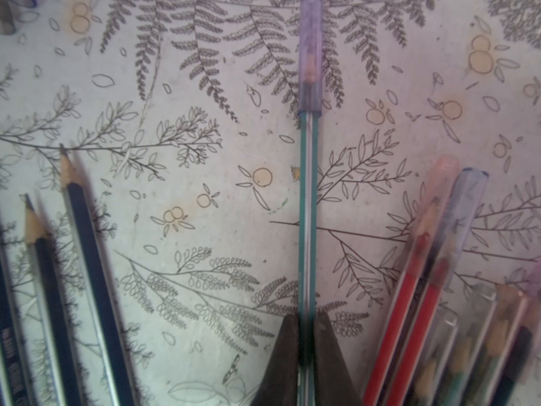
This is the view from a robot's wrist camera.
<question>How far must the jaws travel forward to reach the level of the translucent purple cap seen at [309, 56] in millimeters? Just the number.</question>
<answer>53</answer>
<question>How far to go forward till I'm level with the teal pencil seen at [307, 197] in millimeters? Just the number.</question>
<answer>25</answer>
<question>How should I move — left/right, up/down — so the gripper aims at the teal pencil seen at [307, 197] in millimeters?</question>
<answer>0 right and 45 up</answer>
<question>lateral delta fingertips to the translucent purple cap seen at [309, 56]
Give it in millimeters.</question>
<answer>1 right</answer>
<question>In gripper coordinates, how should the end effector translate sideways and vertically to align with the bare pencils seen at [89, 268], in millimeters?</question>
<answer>92 left and 21 up</answer>
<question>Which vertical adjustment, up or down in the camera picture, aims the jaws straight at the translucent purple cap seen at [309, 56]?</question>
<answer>up</answer>
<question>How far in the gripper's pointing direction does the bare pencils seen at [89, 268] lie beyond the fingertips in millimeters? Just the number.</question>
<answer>11</answer>
